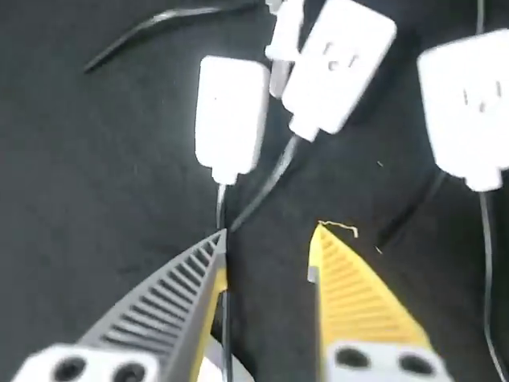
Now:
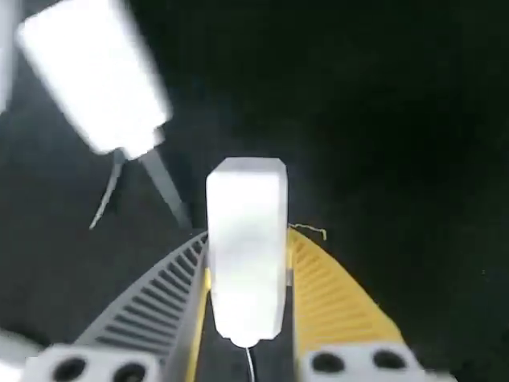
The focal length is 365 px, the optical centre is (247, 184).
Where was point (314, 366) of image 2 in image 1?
on the gripper
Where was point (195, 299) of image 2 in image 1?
on the gripper
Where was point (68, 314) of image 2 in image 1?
[306, 343]
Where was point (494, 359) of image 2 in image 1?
out of view
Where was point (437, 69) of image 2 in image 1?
out of view
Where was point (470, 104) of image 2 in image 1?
out of view
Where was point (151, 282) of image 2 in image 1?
on the gripper
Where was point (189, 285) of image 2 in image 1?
on the gripper
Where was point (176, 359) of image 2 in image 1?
on the gripper
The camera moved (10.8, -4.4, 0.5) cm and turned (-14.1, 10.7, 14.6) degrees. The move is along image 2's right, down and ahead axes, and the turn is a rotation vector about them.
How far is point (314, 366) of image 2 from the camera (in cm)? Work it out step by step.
Same point in image 1: it moves with the camera, so can't triangulate
Depth by eye ≈ 7.5 cm
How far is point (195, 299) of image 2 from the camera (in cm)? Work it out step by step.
Same point in image 1: it moves with the camera, so can't triangulate
Depth by eye ≈ 9.9 cm
